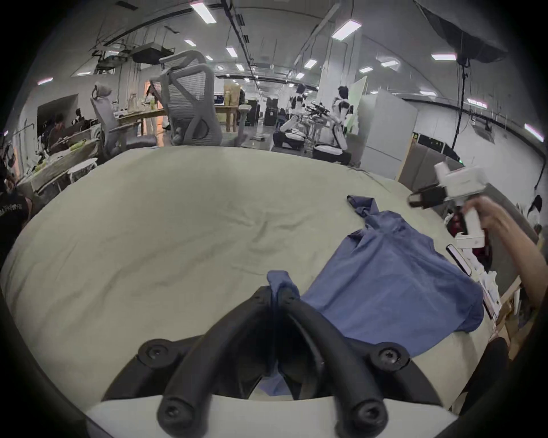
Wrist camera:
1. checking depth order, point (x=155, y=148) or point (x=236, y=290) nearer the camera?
point (x=236, y=290)
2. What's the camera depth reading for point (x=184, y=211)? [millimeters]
318
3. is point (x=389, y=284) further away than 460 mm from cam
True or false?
false
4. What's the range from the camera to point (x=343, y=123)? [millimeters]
2351
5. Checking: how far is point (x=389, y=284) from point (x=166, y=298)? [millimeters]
346
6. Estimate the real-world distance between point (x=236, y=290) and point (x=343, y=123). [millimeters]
3055
